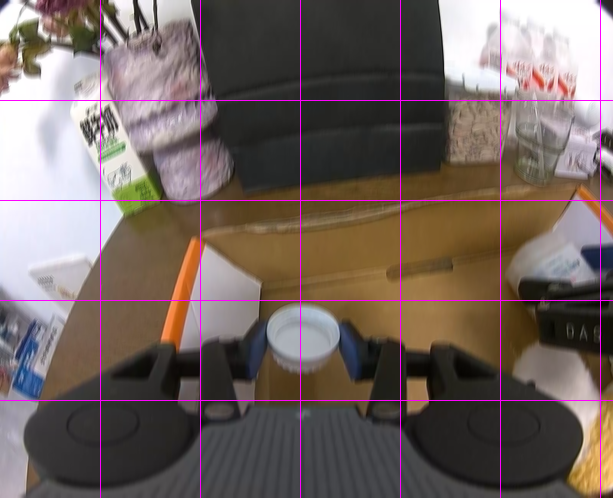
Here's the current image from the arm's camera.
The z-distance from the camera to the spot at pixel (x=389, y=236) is 20.0 centimetres.
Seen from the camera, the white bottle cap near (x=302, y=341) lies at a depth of 14.0 centimetres.
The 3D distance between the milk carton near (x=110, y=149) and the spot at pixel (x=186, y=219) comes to 16.6 centimetres.
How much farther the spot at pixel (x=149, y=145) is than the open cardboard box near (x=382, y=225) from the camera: 9.5 centimetres.
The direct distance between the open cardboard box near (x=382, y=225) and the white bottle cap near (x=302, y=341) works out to 10.0 centimetres.
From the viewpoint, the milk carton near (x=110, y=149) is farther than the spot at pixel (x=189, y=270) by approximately 15.0 centimetres.
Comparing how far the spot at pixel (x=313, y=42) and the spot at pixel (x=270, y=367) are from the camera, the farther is the spot at pixel (x=313, y=42).
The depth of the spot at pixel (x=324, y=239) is 20.0 centimetres.
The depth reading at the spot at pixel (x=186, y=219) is 34.6 centimetres.
